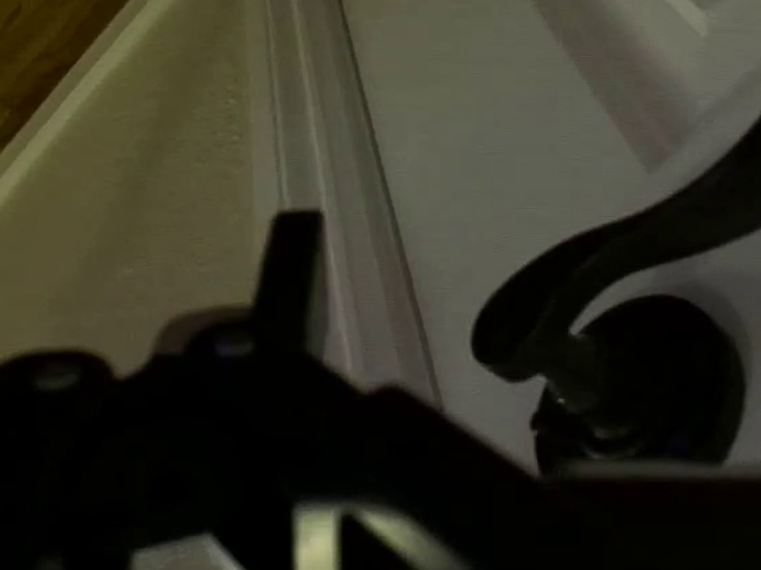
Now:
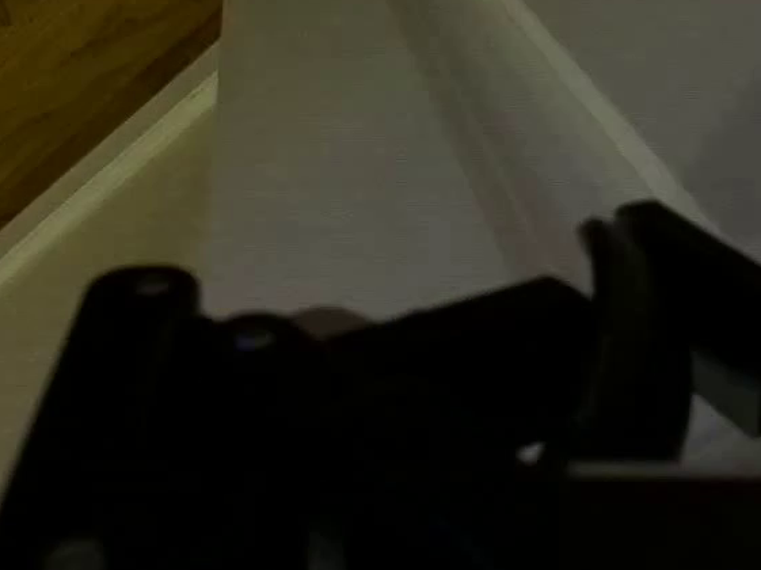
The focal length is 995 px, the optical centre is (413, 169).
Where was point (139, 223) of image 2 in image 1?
[179, 41]
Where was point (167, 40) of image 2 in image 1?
out of view
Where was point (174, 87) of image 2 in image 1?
out of view
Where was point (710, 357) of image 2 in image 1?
on the gripper
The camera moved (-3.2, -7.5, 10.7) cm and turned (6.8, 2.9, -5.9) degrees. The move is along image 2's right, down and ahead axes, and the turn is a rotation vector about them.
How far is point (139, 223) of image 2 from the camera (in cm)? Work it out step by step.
In image 1: (179, 41)
Lens distortion: small
With the camera's turn undone = (179, 41) rotated by (-6.8, -2.9, 5.9) degrees = (136, 133)
Disparity in y = 133 - 223 = -90 px
Pixels from centre = 133 - 169 = -36 px
Depth = (focal length * move down - pixels from centre * move ahead) / disparity = (995 * (-7.5) - (-36) * 10.7) / (-90) = (-7462.5 - (-385.2)) / (-90) = -7077.3 / (-90) = 78.6 cm
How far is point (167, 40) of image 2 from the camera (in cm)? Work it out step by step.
In image 1: out of view, so can't triangulate
Depth by eye: about 99.2 cm
